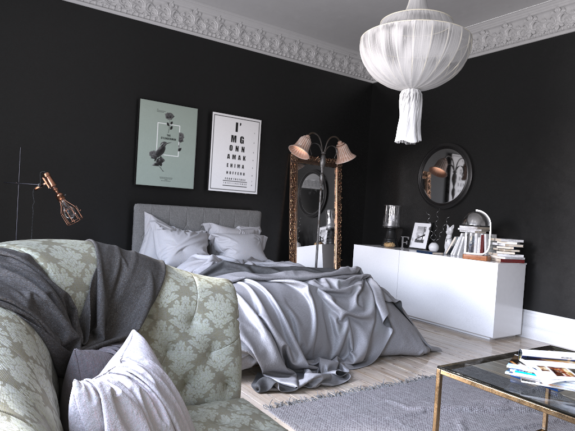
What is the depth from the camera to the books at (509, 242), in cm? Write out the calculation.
Edges: (496, 242), (522, 242)
Physical size across the line of sight ≈ 31.3 cm
Apparent size = 522 − 496 = 26 px
Focal length ≈ 500 px
Depth = focal length × physical size / apparent size = 500 × 31.3 / 26 = 601.9 cm
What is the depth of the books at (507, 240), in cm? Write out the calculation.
Edges: (493, 240), (523, 242)
Physical size across the line of sight ≈ 35.9 cm
Apparent size = √((523 − 493)² + (242 − 240)²) = 30 px
Depth = focal length × physical size / apparent size = 500 × 35.9 / 30 = 598.3 cm
